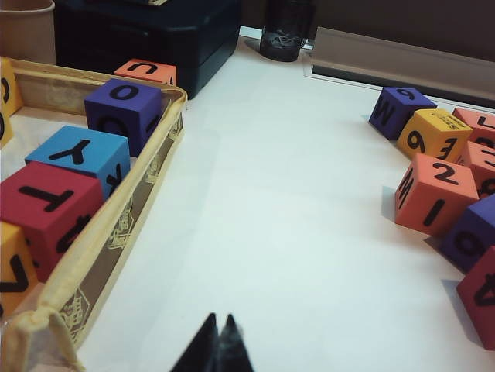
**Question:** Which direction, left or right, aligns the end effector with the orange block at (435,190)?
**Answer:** Right.

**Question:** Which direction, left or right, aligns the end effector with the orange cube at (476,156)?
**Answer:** Right.

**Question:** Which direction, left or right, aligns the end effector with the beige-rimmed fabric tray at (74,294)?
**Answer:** Left.

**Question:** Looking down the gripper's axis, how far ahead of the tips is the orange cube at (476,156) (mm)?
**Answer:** 254 mm.

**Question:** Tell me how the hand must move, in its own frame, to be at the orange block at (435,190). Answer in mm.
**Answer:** 159 mm to the right / 66 mm down / 193 mm forward.

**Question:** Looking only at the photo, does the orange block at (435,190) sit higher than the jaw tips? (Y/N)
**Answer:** Y.

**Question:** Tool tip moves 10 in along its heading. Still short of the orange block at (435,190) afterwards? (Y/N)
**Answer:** N.

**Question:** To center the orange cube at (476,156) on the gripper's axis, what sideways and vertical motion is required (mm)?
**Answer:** 225 mm to the right / 62 mm down.

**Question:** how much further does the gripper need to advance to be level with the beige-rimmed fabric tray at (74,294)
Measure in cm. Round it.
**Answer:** 6 cm.

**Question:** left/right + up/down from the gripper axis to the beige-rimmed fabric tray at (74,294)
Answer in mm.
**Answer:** 81 mm to the left / 53 mm down.

